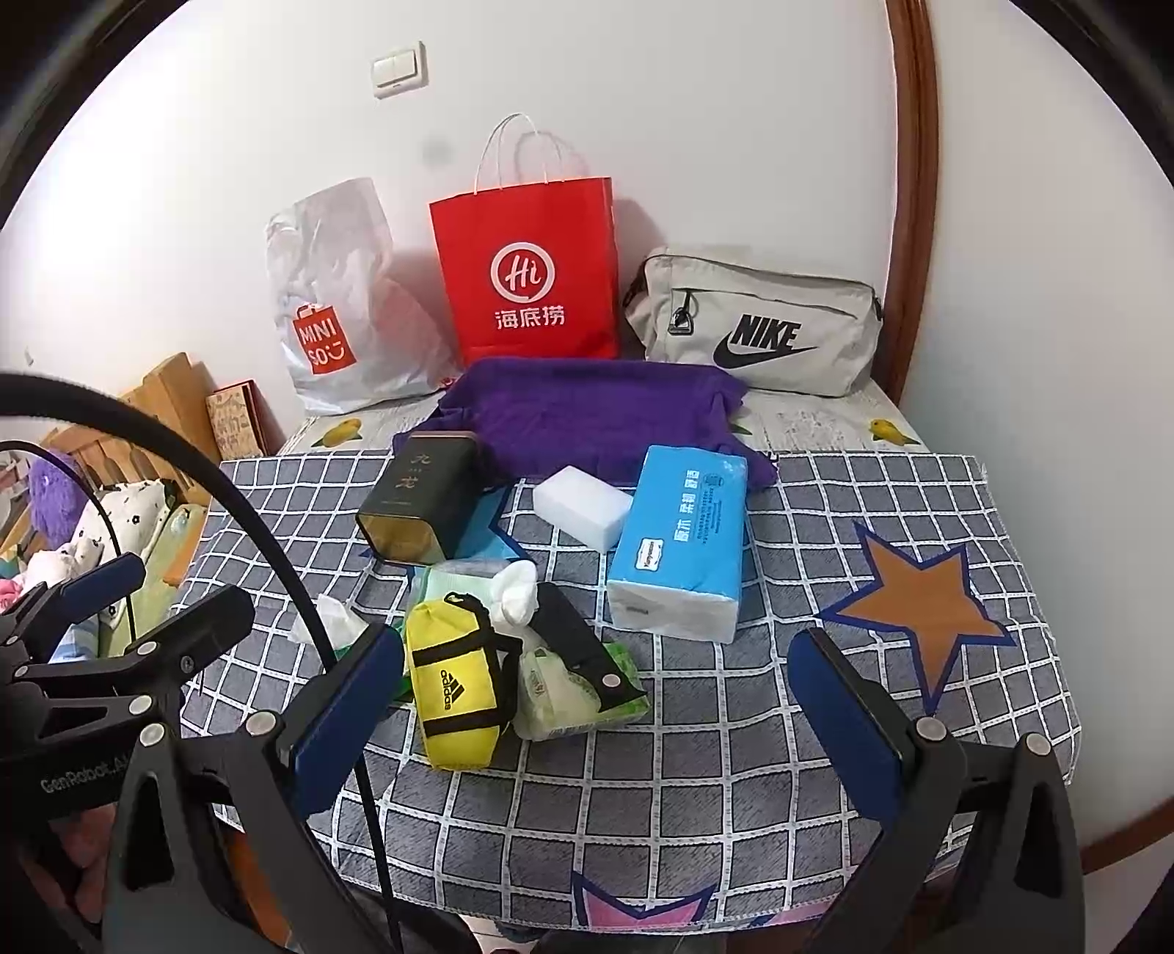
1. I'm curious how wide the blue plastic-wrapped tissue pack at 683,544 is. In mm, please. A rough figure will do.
roughly 87 mm
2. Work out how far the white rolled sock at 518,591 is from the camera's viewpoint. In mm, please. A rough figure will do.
roughly 298 mm
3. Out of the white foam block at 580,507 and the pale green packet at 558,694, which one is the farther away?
the white foam block
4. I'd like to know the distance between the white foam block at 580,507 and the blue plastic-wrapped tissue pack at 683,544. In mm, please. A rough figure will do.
roughly 106 mm
